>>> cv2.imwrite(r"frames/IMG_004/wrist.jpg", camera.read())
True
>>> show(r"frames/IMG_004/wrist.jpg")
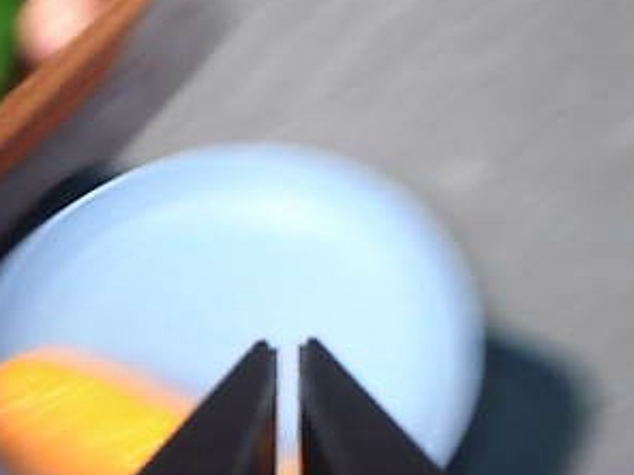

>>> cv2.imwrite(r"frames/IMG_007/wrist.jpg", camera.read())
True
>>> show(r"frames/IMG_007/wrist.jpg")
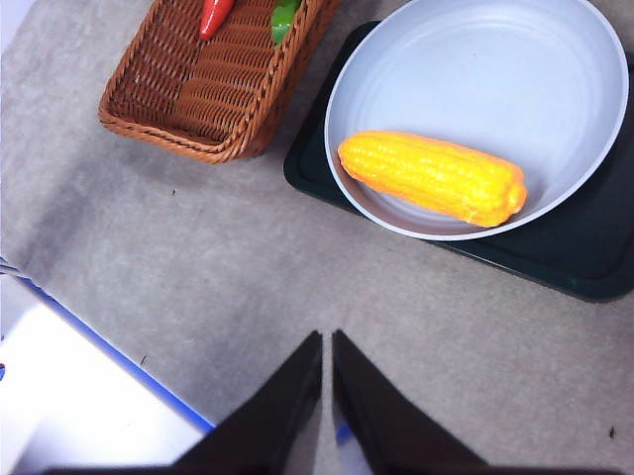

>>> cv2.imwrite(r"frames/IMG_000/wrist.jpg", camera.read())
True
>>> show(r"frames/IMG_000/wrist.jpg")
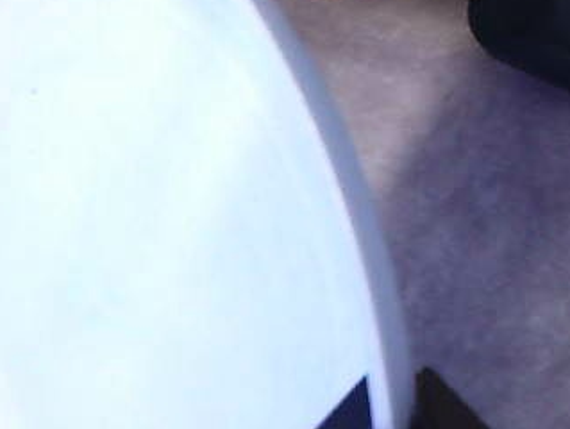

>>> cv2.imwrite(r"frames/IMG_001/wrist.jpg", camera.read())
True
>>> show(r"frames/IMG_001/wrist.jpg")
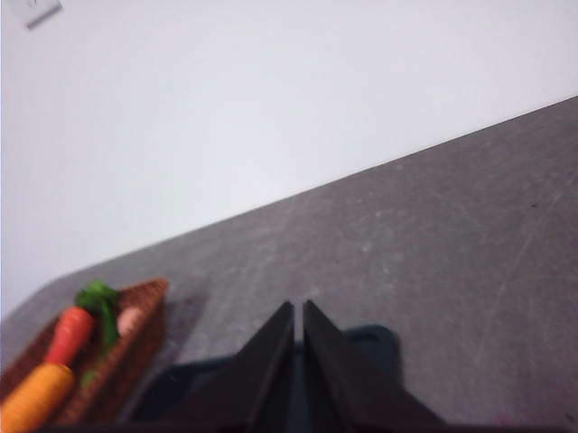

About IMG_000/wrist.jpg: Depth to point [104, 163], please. The camera is 0.175 metres from point [104, 163].
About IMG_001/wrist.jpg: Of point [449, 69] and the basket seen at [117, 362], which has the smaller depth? That's the basket seen at [117, 362].
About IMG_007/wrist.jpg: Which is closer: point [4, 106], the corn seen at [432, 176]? The corn seen at [432, 176], I think.
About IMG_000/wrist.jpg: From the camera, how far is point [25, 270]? Somewhere near 0.203 metres.
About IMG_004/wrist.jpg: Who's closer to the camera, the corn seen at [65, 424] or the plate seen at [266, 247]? Should be the corn.
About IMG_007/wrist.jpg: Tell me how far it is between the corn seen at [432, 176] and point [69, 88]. Roughly 0.500 metres.
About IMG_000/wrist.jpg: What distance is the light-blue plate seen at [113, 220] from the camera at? 0.177 metres, roughly.
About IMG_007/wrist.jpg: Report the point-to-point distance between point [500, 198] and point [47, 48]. Approximately 0.646 metres.
